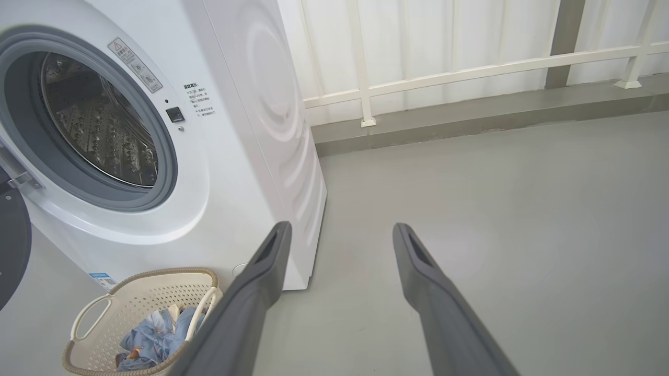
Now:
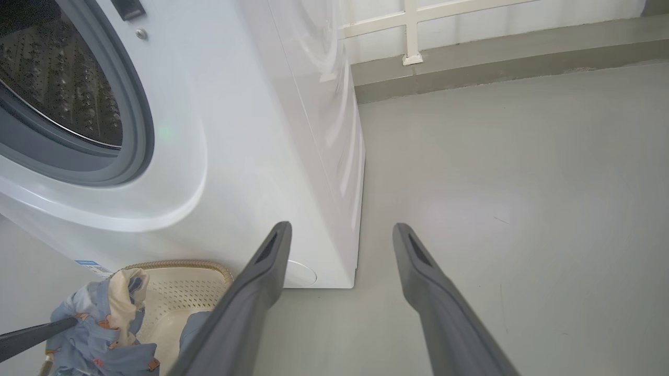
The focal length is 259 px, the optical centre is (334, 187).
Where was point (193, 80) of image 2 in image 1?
[206, 151]
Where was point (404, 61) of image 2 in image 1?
[362, 124]
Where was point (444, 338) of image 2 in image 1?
on the gripper
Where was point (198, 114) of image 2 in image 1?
[207, 168]
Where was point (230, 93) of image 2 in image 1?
[225, 158]
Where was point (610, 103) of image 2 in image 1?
[511, 156]
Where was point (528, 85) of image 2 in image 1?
[455, 143]
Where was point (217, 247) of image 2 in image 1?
[208, 257]
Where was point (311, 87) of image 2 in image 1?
[273, 152]
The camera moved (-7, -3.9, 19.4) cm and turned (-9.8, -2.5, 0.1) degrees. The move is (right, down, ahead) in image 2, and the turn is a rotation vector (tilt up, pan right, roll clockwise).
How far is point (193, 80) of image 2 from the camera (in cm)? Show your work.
In image 1: (206, 151)
Lens distortion: small
Without the rotation = (206, 151) rotated by (9.8, 2.5, -0.1) degrees = (215, 106)
Shift in y = 106 - 80 = 26 px
Pixels from centre = 106 - 187 = -81 px
Depth = (focal length * move down - pixels from centre * move ahead) / shift = (259 * (-3.9) - (-81) * 19.4) / 26 = (-1010.1 - (-1571.4)) / 26 = 561.3 / 26 = 21.6 cm
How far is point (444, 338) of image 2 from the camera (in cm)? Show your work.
In image 1: it moves with the camera, so can't triangulate
Depth: about 6.2 cm
